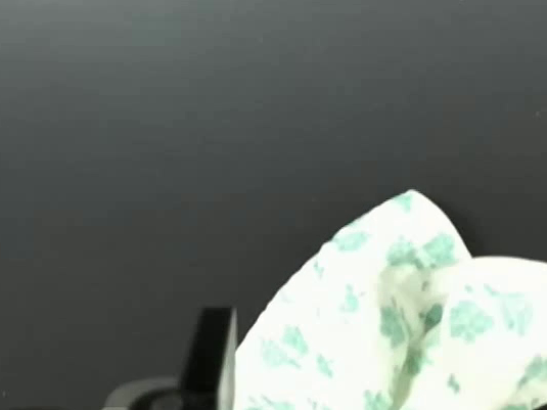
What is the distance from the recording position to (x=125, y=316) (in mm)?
323

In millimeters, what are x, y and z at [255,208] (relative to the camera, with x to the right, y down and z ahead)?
(-7, 1, 298)

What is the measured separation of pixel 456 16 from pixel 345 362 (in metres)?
0.127

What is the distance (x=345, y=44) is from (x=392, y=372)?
0.393 feet

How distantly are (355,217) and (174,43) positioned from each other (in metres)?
0.097

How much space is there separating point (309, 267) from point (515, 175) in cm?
8.3

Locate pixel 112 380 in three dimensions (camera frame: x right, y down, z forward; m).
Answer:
(-0.071, 0.078, 0.330)

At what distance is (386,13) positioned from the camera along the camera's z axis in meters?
0.273

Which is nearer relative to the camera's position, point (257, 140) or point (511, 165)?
point (511, 165)

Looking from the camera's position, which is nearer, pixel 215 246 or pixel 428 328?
pixel 428 328

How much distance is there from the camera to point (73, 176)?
0.317 metres

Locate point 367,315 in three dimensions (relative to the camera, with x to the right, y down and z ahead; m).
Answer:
(0.032, 0.038, 0.254)

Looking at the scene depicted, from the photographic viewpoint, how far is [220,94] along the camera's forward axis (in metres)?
0.294

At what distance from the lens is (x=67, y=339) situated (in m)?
0.332

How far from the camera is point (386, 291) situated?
0.862ft

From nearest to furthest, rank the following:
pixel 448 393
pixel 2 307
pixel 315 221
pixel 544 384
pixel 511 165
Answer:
pixel 448 393, pixel 544 384, pixel 511 165, pixel 315 221, pixel 2 307

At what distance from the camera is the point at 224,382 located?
0.131 meters

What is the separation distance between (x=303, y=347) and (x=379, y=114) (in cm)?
9.2

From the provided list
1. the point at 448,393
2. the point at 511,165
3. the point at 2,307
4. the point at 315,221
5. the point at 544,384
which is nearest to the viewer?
the point at 448,393

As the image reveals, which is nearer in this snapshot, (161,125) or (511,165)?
(511,165)

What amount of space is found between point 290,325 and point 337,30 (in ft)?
0.365

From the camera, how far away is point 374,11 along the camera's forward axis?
274mm

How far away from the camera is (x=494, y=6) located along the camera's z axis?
0.263 meters
